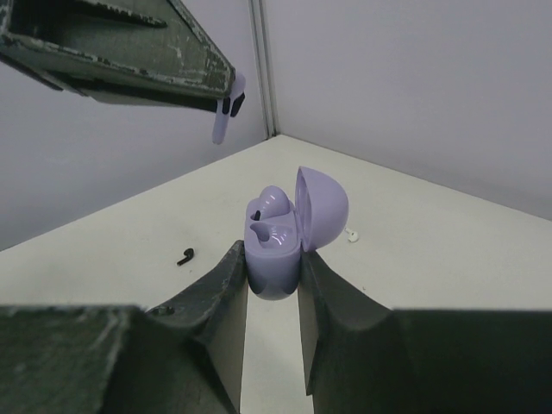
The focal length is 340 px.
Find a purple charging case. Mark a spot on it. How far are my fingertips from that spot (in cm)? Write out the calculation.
Where the fingertips would meet: at (274, 249), depth ≈ 14.9 cm
Purple charging case: at (286, 228), depth ≈ 12.6 cm
Forward = object depth - fingertip depth = 12.6 - 14.9 = -2.3 cm
Right of the fingertips ≈ 0.5 cm
Down from the fingertips ≈ -1.1 cm
Straight-line distance = √(forward² + right² + down²) = √((-2.3)² + 0.5² + (-1.1)²) = 2.6 cm
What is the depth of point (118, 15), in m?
0.124
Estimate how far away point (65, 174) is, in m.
0.666
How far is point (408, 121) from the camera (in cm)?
62.0
